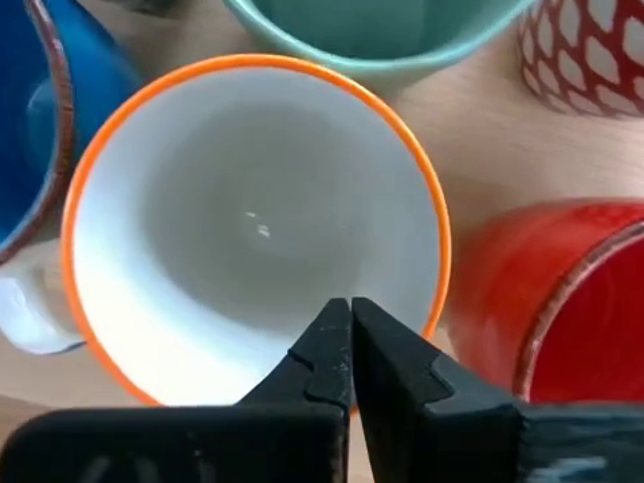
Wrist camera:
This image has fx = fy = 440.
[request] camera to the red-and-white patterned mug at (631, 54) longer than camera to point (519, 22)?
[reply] Nope.
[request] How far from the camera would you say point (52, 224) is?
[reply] It's 10 cm away.
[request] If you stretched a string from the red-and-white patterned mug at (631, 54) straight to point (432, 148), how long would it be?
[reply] The distance is about 8 cm.
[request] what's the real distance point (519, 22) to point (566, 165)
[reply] Roughly 7 cm in a straight line.
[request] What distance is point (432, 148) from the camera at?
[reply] Somewhere near 20 cm.
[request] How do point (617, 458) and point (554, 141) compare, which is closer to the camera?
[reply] Point (617, 458), by the look of it.
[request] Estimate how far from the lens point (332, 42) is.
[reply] I'd say 19 cm.
